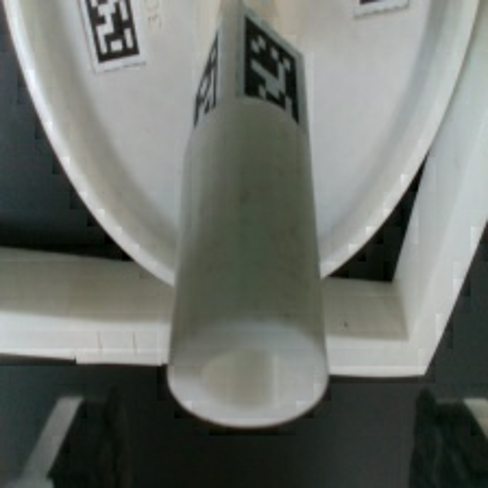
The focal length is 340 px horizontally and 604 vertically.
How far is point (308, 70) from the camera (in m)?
0.174
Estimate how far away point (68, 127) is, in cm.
17.0
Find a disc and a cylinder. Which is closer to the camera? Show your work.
Disc: at (77, 142), depth ≈ 17.3 cm
Cylinder: at (251, 262), depth ≈ 8.0 cm
Compare the depths: 8.0 < 17.3
Closer to the camera: cylinder
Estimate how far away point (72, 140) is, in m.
0.171
